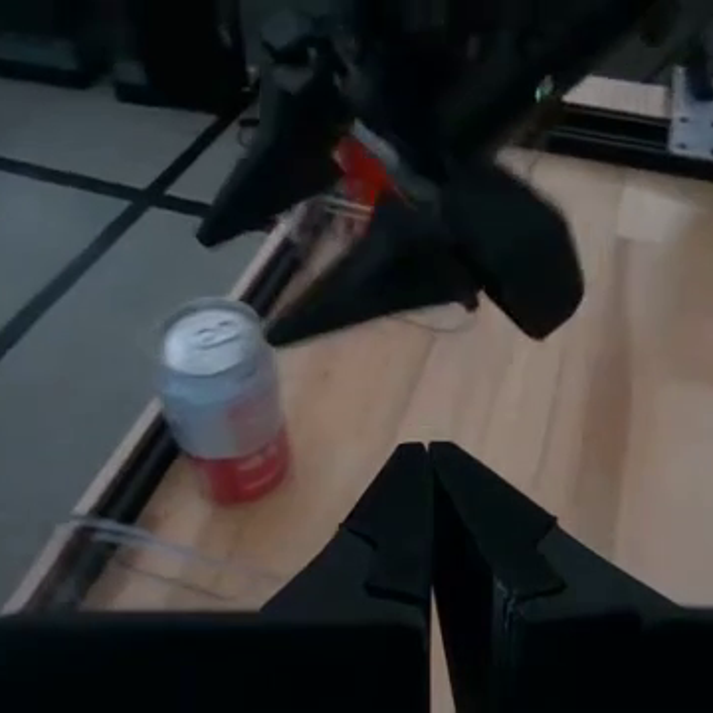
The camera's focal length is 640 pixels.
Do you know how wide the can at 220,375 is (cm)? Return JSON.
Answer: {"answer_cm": 6.0}
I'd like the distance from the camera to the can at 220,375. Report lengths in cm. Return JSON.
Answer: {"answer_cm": 31.0}
